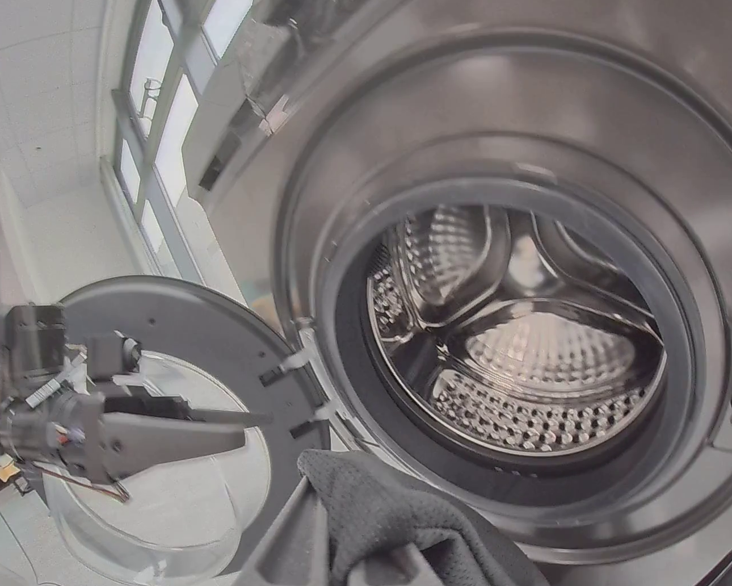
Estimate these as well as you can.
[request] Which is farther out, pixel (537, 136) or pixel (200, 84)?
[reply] It's pixel (200, 84).
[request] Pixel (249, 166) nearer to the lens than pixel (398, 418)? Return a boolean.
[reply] true
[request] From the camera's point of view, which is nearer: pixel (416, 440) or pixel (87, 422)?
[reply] Going with pixel (87, 422).
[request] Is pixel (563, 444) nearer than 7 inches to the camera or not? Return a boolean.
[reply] false
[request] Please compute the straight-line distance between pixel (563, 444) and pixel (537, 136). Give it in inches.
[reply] Somewhere around 12 inches.
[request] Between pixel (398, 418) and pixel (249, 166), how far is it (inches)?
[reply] That's roughly 13 inches.
